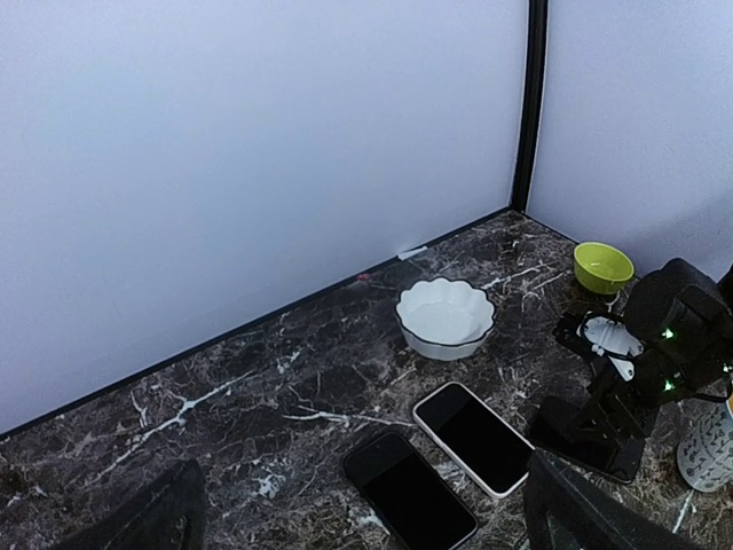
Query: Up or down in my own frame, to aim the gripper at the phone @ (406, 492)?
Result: It's down.
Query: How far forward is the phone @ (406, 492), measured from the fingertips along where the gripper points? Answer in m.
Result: It's 0.176 meters.
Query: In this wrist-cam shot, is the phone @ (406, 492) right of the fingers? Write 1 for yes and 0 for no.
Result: 1
